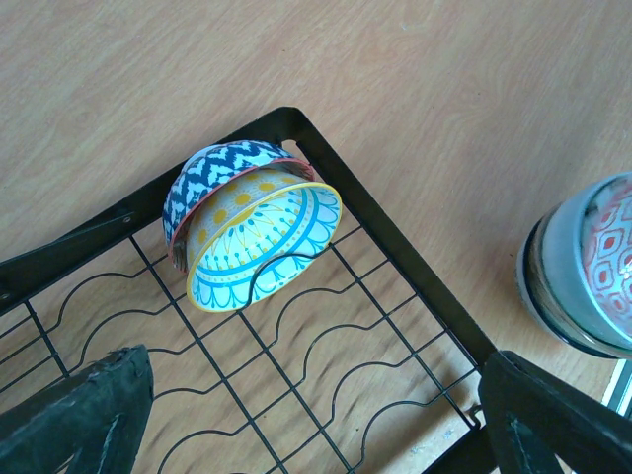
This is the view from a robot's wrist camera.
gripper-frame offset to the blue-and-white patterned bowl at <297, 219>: 0.016 m to the left; 0.053 m down; 0.212 m forward
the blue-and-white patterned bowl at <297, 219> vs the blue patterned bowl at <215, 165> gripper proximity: the blue patterned bowl
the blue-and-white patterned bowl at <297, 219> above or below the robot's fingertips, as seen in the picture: above
